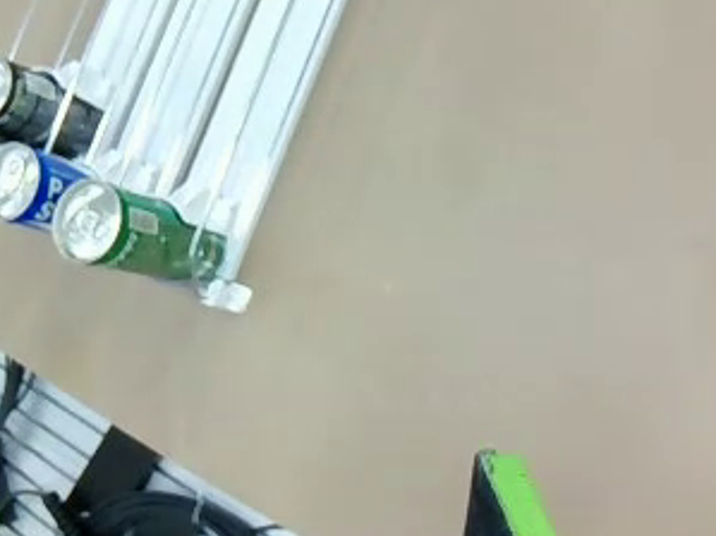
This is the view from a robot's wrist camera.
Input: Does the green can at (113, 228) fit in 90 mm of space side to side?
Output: Yes.
